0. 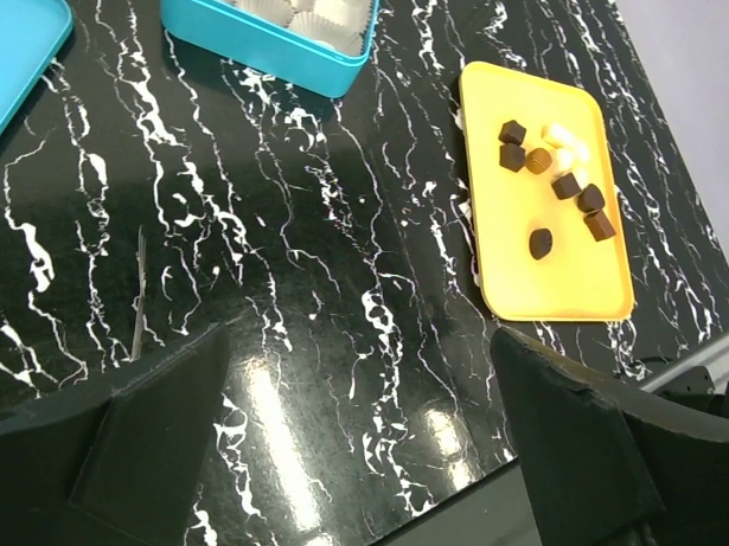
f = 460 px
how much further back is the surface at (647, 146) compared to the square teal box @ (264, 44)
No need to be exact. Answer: roughly 0.25 m
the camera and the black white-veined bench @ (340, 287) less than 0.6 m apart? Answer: yes
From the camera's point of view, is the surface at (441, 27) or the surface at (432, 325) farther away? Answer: the surface at (441, 27)
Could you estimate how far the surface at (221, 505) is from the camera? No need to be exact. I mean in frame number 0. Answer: roughly 0.35 m
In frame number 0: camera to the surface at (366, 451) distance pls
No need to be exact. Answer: roughly 0.40 m
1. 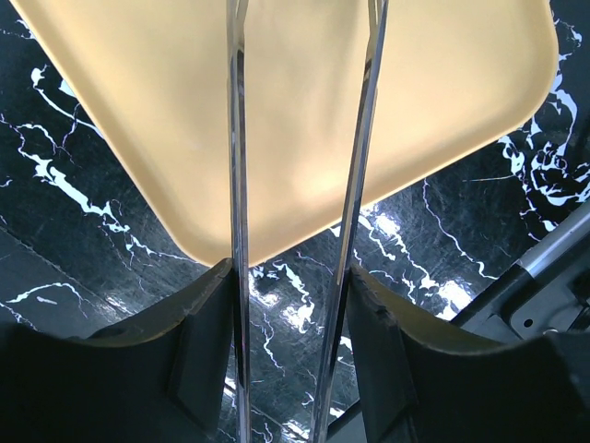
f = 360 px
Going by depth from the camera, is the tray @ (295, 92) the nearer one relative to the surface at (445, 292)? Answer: yes
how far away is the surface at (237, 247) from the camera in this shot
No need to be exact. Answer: roughly 0.20 m
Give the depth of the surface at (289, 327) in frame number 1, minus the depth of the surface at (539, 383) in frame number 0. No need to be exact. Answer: 0.12 m
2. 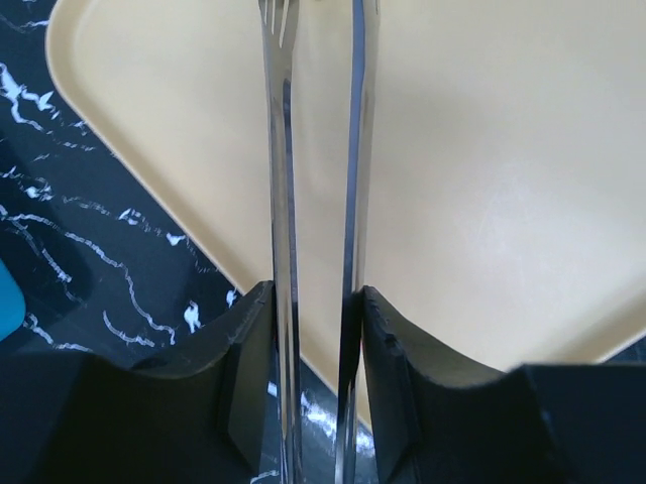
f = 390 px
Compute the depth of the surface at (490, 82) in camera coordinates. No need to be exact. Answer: roughly 0.17 m
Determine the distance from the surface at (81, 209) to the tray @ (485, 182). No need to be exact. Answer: roughly 0.23 m
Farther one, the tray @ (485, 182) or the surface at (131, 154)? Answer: the surface at (131, 154)
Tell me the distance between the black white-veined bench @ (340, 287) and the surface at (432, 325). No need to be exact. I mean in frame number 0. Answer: roughly 0.10 m
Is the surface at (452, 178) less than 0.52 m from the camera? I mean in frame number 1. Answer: yes
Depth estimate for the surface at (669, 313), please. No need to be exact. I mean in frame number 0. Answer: roughly 0.59 m
